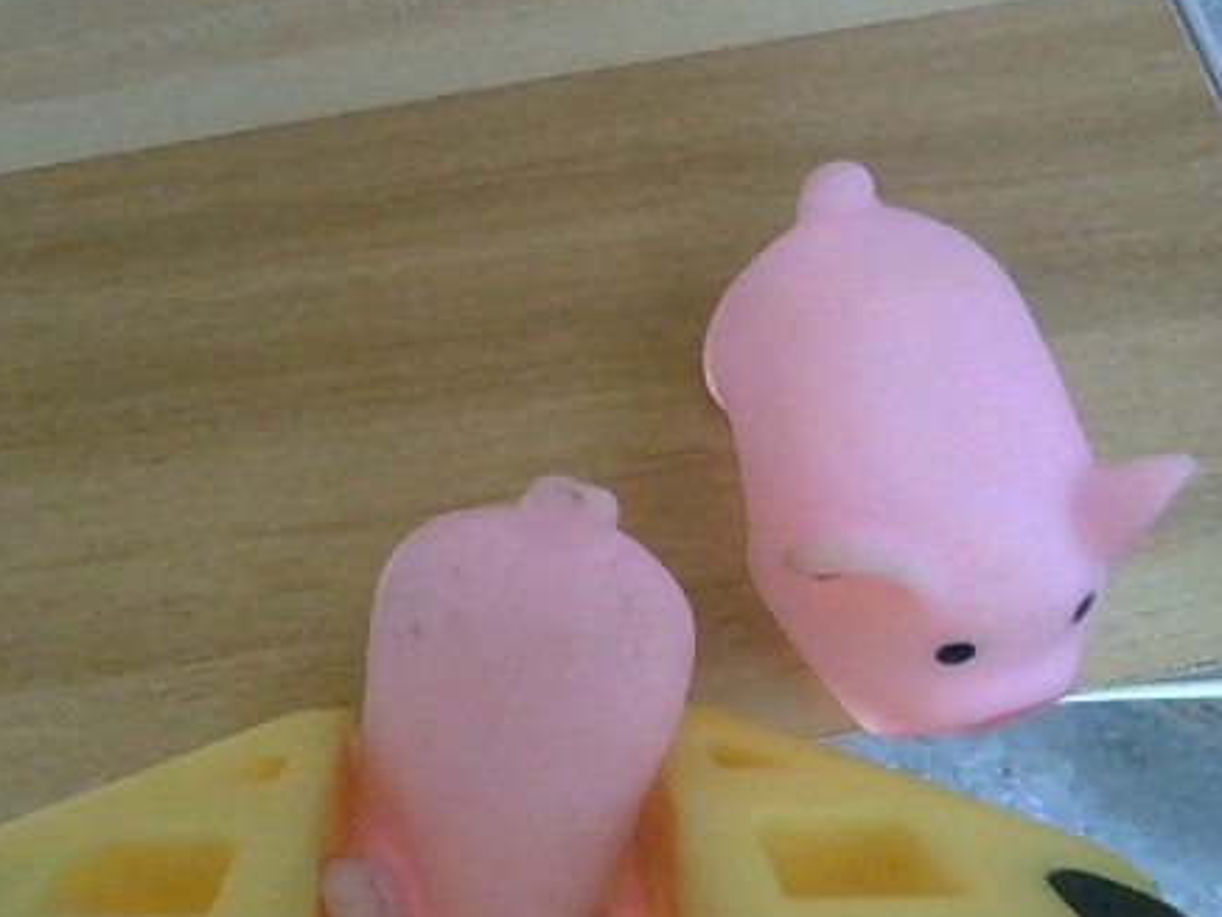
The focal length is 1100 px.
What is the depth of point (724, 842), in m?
0.067
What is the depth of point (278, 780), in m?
0.077
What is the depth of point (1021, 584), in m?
0.085
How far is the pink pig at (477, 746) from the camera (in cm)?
8.3
